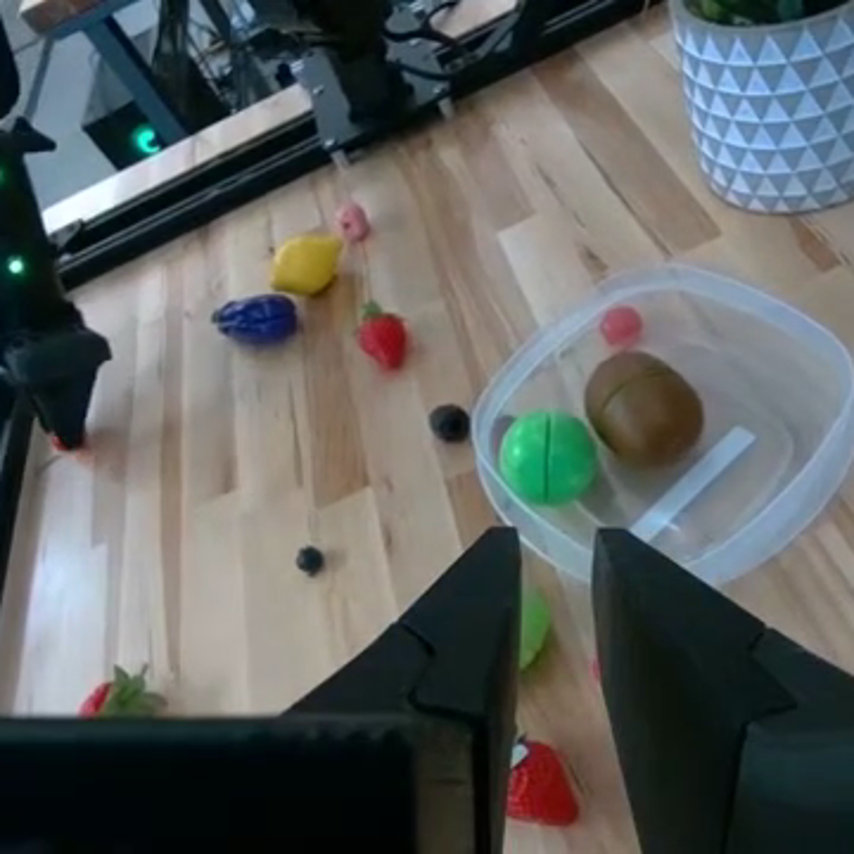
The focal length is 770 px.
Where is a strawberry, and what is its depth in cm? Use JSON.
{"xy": [544, 802], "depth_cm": 31.3}
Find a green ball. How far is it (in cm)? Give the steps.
Location: (549, 451)
Edges: (501, 459), (596, 459)
Span in pixels = 596 - 501 = 95 px
Real span: about 4.8 cm
Distance from the camera = focal length * real span / span in pixels = 770 * 4.8 / 95 = 38.9 cm
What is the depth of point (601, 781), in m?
0.328
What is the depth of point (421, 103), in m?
0.669
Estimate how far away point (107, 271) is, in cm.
72.0
